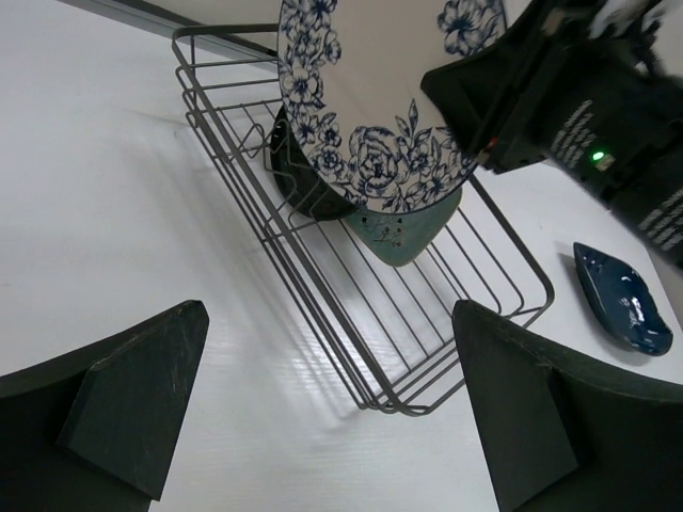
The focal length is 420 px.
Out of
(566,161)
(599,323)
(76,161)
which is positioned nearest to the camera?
(566,161)

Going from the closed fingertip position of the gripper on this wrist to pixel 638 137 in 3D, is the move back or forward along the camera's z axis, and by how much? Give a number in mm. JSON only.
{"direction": "forward", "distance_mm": 30}

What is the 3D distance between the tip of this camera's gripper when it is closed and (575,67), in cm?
16.1

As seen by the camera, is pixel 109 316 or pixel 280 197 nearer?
pixel 109 316

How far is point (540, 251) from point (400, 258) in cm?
33.2

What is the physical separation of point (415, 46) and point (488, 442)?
0.877 feet

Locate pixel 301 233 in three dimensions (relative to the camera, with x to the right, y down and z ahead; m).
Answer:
(-0.048, -0.033, 0.469)

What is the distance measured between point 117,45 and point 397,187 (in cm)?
38.8

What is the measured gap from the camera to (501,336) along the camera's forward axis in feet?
0.35

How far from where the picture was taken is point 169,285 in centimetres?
38.2

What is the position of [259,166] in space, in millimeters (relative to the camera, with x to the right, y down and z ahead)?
(-99, -111, 486)

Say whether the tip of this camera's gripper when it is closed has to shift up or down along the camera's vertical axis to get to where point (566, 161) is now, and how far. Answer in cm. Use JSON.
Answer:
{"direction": "up", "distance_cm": 6.7}

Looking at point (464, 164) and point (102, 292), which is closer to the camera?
point (464, 164)

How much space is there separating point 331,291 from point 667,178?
323 millimetres

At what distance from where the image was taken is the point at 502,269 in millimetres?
548

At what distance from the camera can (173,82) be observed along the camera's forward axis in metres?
0.49

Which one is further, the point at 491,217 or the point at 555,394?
the point at 491,217

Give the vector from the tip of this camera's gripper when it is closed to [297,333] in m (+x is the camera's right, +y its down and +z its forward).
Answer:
(-0.041, 0.054, 0.265)

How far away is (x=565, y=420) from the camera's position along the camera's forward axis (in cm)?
7.6

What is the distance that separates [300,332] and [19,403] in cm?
35.5

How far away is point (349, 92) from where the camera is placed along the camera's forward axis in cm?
34.2

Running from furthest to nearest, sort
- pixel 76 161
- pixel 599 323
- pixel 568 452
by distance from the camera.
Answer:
pixel 599 323 > pixel 76 161 > pixel 568 452

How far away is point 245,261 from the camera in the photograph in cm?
42.6

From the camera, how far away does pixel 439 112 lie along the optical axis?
0.29m

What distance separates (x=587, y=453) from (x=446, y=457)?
1.306 ft

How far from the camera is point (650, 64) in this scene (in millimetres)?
196

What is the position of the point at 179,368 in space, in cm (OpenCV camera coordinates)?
(-5.0, 3.2, 12.6)
